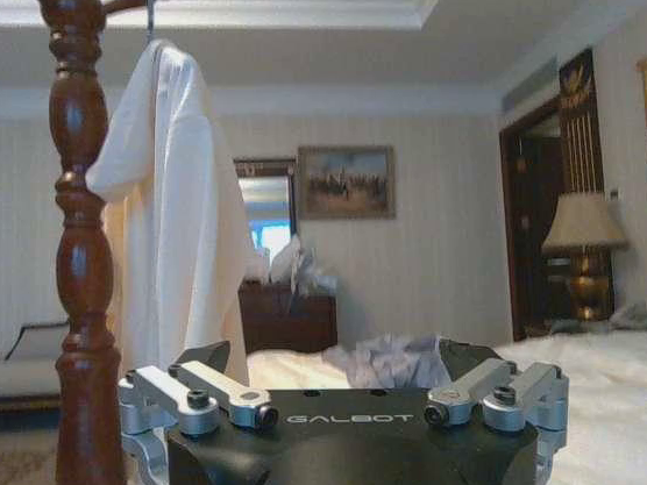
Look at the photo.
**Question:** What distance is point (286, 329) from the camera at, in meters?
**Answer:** 3.197 meters.

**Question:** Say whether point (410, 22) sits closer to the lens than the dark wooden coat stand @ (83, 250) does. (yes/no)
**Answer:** No.

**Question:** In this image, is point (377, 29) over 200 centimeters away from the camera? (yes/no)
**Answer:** Yes.

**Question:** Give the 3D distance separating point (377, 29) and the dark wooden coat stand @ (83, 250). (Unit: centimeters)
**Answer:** 281.2 centimeters.

